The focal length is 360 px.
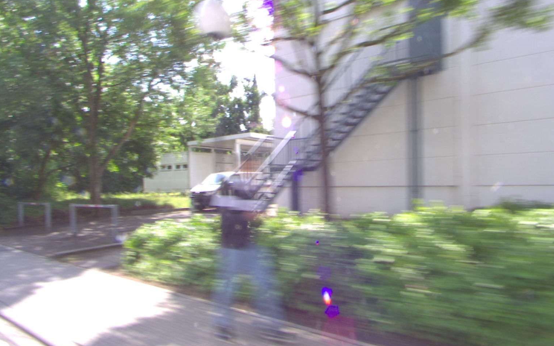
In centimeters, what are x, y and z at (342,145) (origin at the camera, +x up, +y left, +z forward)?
(83, -211, 1126)

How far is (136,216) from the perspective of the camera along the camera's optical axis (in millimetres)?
15459

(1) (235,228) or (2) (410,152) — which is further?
(2) (410,152)

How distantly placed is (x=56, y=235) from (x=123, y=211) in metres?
5.60

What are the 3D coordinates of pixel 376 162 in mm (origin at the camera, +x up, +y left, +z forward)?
(308, -2994, 10554)

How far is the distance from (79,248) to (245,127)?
1901 inches

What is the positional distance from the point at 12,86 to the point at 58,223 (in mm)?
5030

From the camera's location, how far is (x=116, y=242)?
857cm

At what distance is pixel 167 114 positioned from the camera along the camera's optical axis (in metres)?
18.2

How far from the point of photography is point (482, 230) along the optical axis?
12.3 feet

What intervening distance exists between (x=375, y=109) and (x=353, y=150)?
135 centimetres

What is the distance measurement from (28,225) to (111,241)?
6.32m

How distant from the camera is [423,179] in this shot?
31.6 ft

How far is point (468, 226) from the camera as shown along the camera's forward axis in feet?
14.9

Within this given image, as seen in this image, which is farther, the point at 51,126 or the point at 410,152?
the point at 51,126

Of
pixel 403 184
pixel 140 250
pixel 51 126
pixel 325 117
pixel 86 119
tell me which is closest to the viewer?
pixel 140 250

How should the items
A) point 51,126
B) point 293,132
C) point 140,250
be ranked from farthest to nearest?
point 51,126 > point 293,132 > point 140,250

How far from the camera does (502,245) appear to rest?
3.60 meters

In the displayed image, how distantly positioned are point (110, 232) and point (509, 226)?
10.5 metres

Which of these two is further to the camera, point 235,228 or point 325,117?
point 325,117

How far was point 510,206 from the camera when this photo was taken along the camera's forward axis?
23.4 feet

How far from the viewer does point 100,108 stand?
15408mm

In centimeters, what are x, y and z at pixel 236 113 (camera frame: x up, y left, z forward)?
(868, 603, 5525)
